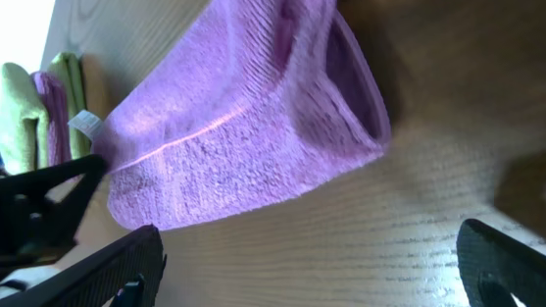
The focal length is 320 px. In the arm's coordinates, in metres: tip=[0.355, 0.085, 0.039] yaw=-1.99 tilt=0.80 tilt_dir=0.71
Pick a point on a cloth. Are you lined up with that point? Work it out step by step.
Cloth: at (252, 117)
Going straight down, the gripper lands at: (386, 204)
Gap right in the image ≈ -0.072 m
Gap up in the image ≈ 0.033 m
Image right, in the arm's axes = (cos(yaw), sin(yaw)) = (cos(-1.99), sin(-1.99)) = (-0.407, -0.913)
Image up, in the arm's axes = (-sin(yaw), cos(yaw)) = (0.913, -0.407)
Move = gap right · image right + gap up · image up = -0.072 · (-0.407, -0.913) + 0.033 · (0.913, -0.407) = (0.059, 0.052) m
New position = tip + move = (0.355, 0.085) + (0.059, 0.052) = (0.414, 0.137) m
Distance to move = √(0.059² + 0.052²) = 0.079 m
Lined up (within 0.02 m)? 0.079 ≥ 0.02, so no
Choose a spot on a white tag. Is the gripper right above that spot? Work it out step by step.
White tag: at (84, 122)
Going straight down, the gripper lands at: (386, 204)
Gap right in the image ≈ -0.343 m
Gap up in the image ≈ 0.013 m
Image right, in the arm's axes = (cos(yaw), sin(yaw)) = (cos(-1.99), sin(-1.99)) = (-0.407, -0.913)
Image up, in the arm's axes = (-sin(yaw), cos(yaw)) = (0.913, -0.407)
Move = gap right · image right + gap up · image up = -0.343 · (-0.407, -0.913) + 0.013 · (0.913, -0.407) = (0.151, 0.308) m
New position = tip + move = (0.355, 0.085) + (0.151, 0.308) = (0.506, 0.393) m
Distance to move = √(0.151² + 0.308²) = 0.343 m
Lined up (within 0.02 m)? 0.343 ≥ 0.02, so no
